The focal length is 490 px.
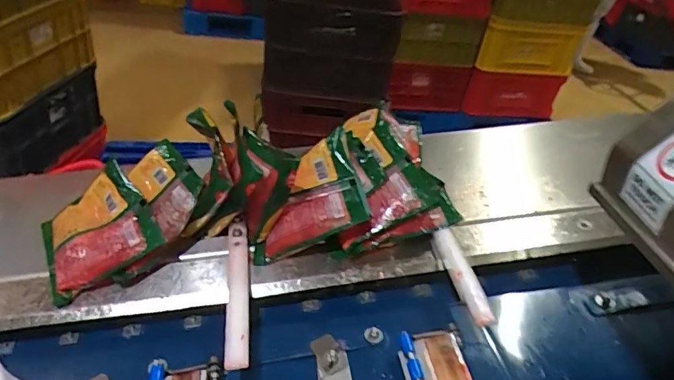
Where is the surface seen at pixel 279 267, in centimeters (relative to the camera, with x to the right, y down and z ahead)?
(-6.4, 8.5, 54.2)

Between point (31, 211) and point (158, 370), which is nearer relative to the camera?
point (158, 370)

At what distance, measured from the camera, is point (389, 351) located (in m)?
0.482

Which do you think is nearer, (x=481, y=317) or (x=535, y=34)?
(x=481, y=317)

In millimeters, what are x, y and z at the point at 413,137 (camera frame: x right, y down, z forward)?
(110, -75, 706)

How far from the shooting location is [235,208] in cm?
54.5

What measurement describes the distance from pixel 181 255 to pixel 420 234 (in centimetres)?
26.9

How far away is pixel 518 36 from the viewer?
2165 mm

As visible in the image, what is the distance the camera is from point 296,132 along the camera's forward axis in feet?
4.651

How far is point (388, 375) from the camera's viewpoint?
46.4 cm

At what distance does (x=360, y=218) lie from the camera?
1.762ft

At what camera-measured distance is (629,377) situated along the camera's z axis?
486mm

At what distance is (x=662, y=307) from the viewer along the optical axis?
52.4cm

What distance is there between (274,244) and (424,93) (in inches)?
77.33

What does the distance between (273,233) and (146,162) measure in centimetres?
18.4

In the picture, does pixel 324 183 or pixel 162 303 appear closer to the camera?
pixel 162 303

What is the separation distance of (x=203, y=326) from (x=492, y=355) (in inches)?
11.75

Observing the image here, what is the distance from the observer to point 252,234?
576mm

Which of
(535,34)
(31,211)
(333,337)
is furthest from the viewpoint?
(535,34)

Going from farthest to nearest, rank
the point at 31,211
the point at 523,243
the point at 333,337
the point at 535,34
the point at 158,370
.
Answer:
the point at 535,34
the point at 31,211
the point at 523,243
the point at 333,337
the point at 158,370

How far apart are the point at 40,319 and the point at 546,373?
51.4 centimetres

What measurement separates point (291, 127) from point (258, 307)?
91.1cm

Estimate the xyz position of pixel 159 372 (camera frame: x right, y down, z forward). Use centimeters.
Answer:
(-16.4, 16.7, 45.0)
